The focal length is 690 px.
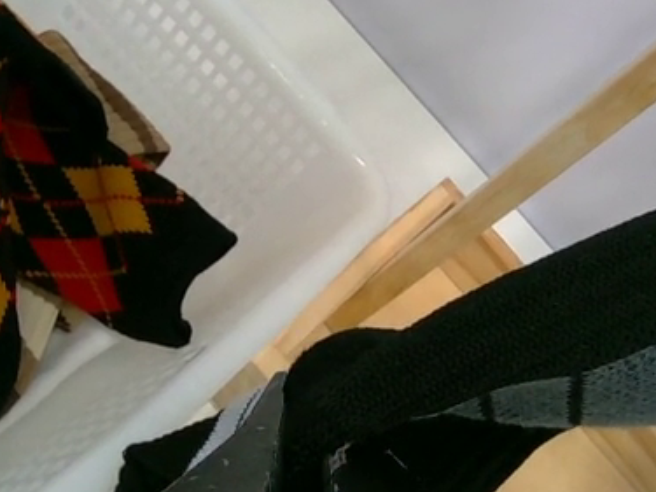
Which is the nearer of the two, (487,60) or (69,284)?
(69,284)

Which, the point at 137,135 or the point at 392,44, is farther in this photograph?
the point at 392,44

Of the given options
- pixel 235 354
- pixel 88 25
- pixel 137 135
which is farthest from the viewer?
pixel 88 25

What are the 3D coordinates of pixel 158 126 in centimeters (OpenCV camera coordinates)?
(-9.6, -6.7, 39.3)

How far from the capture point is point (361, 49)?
0.624 m

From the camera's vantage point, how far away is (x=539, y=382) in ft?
0.339

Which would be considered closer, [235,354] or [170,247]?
[235,354]

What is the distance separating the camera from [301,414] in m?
0.110

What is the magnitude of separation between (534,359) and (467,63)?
56.4 cm

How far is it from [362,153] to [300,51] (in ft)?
0.784

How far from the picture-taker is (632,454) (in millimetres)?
492

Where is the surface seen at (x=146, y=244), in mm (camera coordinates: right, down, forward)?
(-75, 0, 283)

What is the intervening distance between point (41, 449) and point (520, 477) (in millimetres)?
316

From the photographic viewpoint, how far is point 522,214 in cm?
66.3

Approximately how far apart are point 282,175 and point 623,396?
0.283m

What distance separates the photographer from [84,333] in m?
0.309

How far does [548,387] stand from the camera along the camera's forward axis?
10.4 cm

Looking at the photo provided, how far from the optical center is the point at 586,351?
10.0 centimetres

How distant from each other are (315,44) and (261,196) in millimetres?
252

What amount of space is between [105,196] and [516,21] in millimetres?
423

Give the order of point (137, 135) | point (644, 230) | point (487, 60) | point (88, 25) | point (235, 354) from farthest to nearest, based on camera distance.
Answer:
point (487, 60)
point (88, 25)
point (137, 135)
point (235, 354)
point (644, 230)

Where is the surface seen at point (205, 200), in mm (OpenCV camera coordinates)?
(-70, -26, 396)

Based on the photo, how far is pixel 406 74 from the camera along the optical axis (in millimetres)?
659
